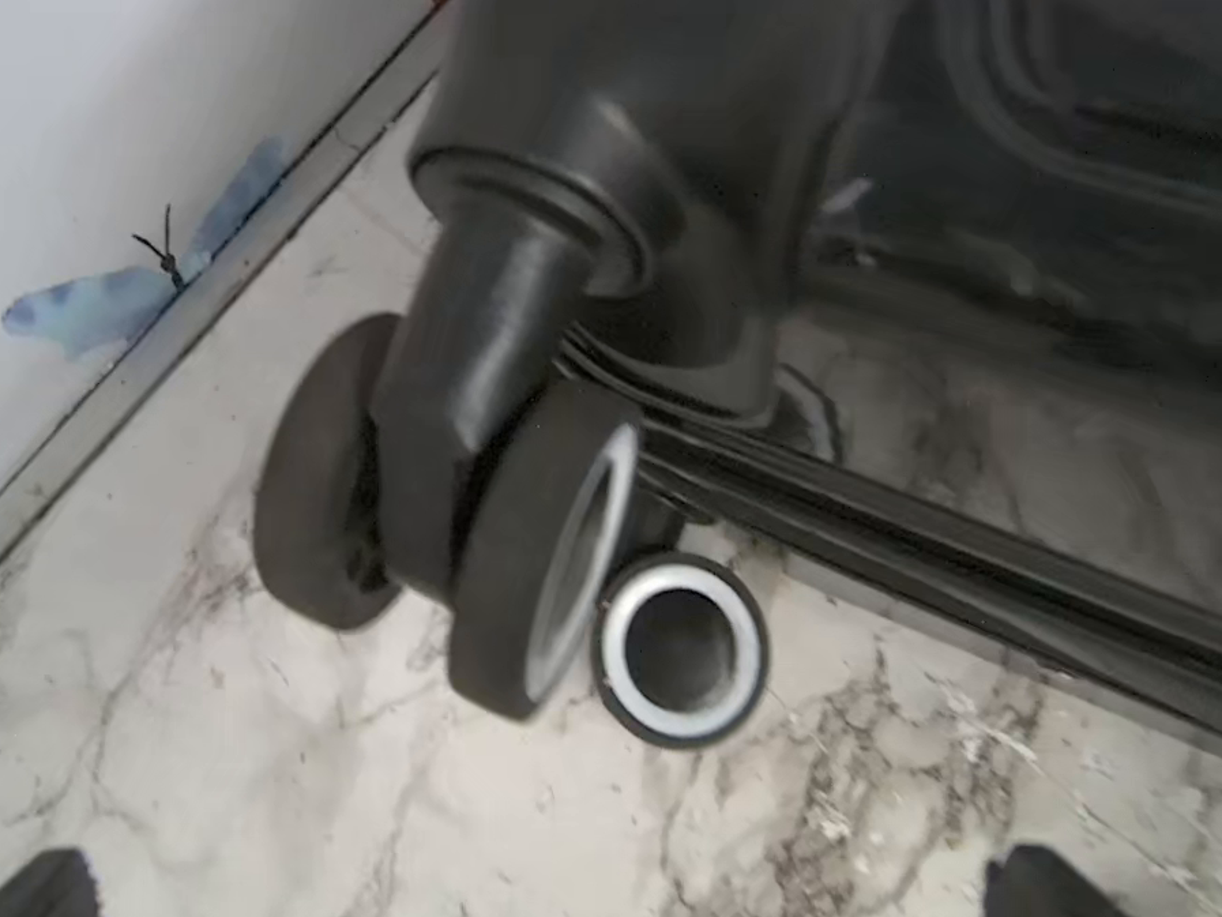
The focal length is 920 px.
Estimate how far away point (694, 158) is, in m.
0.133
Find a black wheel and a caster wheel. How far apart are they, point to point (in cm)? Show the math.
Black wheel: pixel (685, 643), depth ≈ 30.0 cm
Caster wheel: pixel (322, 570), depth ≈ 15.6 cm
Offset across the image ≈ 10.3 cm
Depth offset = 30.0 − 15.6 = 14.4 cm
Total distance = √(offset across the image² + depth offset²) = √(10.3² + 14.4²) = 17.7 cm
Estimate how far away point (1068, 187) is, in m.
0.115
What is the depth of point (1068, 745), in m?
0.286
